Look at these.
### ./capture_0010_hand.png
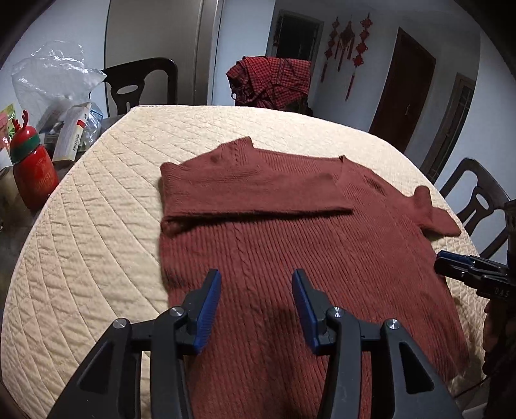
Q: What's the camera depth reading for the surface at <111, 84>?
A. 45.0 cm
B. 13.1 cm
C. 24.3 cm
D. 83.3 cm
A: A
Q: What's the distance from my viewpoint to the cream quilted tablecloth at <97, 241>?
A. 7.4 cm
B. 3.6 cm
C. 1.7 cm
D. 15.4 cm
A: D
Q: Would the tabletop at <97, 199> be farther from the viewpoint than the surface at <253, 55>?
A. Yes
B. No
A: B
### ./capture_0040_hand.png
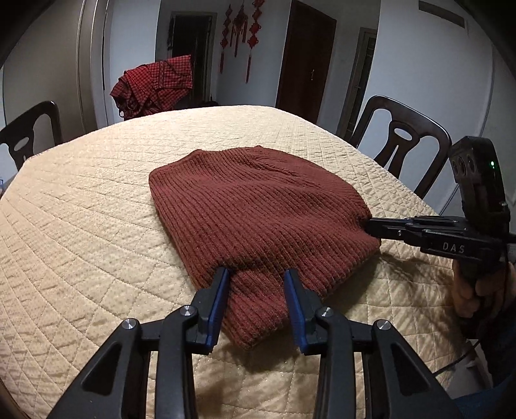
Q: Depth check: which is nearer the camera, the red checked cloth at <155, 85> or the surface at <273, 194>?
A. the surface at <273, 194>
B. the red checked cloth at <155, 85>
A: A
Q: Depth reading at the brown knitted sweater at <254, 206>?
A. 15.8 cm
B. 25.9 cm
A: A
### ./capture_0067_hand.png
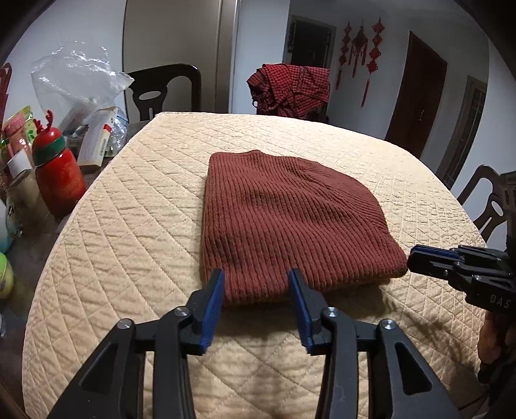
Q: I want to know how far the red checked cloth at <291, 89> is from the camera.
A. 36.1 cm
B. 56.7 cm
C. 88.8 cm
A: C
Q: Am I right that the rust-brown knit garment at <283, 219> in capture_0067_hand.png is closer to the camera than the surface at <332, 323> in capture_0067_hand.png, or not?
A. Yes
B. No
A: B
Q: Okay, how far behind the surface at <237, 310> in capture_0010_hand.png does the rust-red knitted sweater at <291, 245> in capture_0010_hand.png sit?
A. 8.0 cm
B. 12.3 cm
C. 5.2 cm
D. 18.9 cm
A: C
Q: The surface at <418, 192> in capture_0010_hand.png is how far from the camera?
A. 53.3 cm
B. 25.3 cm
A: B
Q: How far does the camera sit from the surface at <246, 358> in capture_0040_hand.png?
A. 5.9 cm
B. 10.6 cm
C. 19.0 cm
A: B
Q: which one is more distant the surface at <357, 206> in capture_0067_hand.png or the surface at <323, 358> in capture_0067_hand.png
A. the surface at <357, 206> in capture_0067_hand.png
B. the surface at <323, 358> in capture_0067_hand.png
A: A
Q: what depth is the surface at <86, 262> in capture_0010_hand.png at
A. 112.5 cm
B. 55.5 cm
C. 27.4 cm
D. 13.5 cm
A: D
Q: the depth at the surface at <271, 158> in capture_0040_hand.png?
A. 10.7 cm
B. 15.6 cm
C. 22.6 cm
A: C
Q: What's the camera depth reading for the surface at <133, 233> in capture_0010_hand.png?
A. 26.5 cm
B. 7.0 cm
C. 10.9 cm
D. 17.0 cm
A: D
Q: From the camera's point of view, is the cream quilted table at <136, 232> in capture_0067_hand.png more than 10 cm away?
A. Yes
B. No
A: A
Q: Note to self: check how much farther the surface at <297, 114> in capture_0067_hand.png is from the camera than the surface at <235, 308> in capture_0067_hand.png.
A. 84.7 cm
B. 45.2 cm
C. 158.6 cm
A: A
